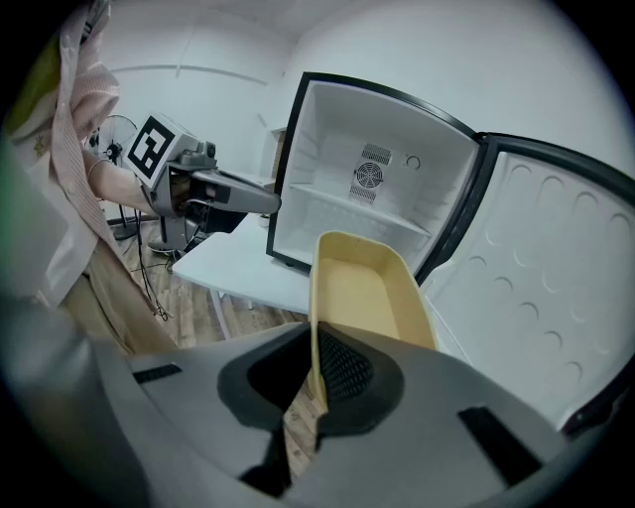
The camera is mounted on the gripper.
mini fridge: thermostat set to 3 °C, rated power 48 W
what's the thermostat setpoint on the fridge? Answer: 3 °C
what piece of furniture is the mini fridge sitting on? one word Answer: Table
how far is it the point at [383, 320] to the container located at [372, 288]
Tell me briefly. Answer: Approximately 0.042 m.
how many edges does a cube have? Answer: 12 edges
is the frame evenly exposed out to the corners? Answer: No, the corners are dark from heavy vignetting.
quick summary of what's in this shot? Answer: A gripper holds a yellow bin near an open, empty mini fridge while a person stands at the left with another gripper device.
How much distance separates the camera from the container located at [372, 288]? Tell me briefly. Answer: 0.180 m or so.
